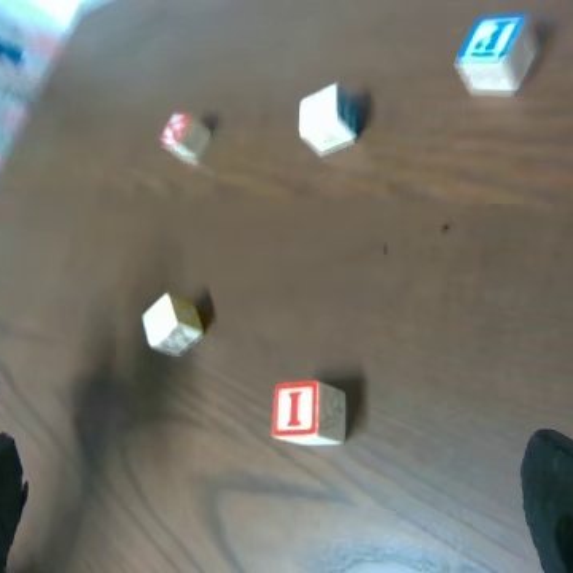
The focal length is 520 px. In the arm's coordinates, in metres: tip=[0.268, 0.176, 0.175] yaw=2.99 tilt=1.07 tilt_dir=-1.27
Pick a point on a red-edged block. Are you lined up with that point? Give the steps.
Red-edged block: at (185, 136)
Going straight down, the gripper lands at: (528, 522)
Offset right in the image: about -0.214 m
Offset up in the image: about 0.322 m
Image right, in the arm's axes = (cos(yaw), sin(yaw)) = (cos(2.99), sin(2.99)) = (-0.989, 0.151)
Image up, in the arm's axes = (-sin(yaw), cos(yaw)) = (-0.151, -0.989)
Move = offset right * image right + offset up * image up = -0.214 * (-0.989, 0.151) + 0.322 * (-0.151, -0.989) = (0.163, -0.351) m
Target = tip + move = (0.268, 0.176) + (0.163, -0.351) = (0.431, -0.175) m
Length of the move = sqrt(0.163^2 + (-0.351)^2) = 0.387 m
Lined up (within 0.02 m)? 0.387 >= 0.02, so no
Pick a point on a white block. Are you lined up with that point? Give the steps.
White block: at (309, 403)
Going straight down, the gripper lands at: (528, 522)
Offset right in the image: about -0.092 m
Offset up in the image: about 0.060 m
Image right, in the arm's axes = (cos(yaw), sin(yaw)) = (cos(2.99), sin(2.99)) = (-0.989, 0.151)
Image up, in the arm's axes = (-sin(yaw), cos(yaw)) = (-0.151, -0.989)
Move = offset right * image right + offset up * image up = -0.092 * (-0.989, 0.151) + 0.060 * (-0.151, -0.989) = (0.082, -0.073) m
Target = tip + move = (0.268, 0.176) + (0.082, -0.073) = (0.350, 0.103) m
Length of the move = sqrt(0.082^2 + (-0.073)^2) = 0.110 m
Lined up (within 0.02 m)? 0.110 >= 0.02, so no
